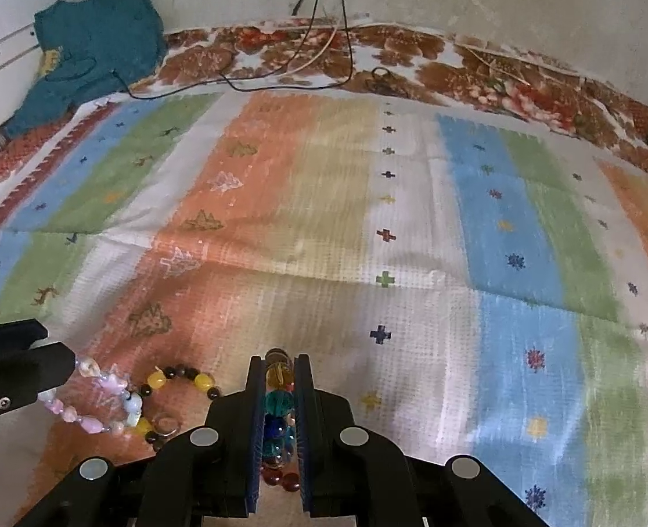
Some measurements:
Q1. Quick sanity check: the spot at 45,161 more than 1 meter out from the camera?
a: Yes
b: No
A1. b

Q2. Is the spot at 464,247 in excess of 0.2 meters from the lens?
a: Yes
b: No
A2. a

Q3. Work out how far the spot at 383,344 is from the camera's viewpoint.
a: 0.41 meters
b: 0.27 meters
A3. b

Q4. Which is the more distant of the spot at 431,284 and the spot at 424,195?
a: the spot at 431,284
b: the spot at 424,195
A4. b

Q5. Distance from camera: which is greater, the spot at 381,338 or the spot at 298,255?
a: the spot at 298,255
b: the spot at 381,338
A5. a

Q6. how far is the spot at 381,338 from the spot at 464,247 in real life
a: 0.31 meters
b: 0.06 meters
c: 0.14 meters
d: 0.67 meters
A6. c

